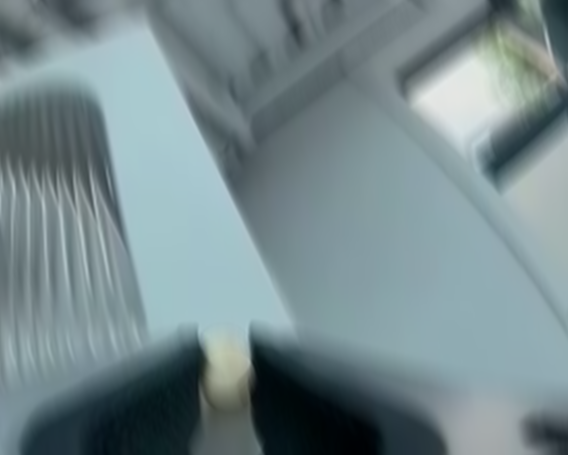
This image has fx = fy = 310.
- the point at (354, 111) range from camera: 1.41 meters
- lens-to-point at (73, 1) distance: 0.56 meters
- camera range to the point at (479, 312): 1.07 meters
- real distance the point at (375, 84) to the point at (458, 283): 0.93 meters
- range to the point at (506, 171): 1.36 meters
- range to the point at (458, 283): 1.12 meters
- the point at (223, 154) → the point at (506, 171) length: 1.32 meters
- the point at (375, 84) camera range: 1.39 meters
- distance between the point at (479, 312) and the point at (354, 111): 0.97 meters
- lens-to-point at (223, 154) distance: 1.36 meters
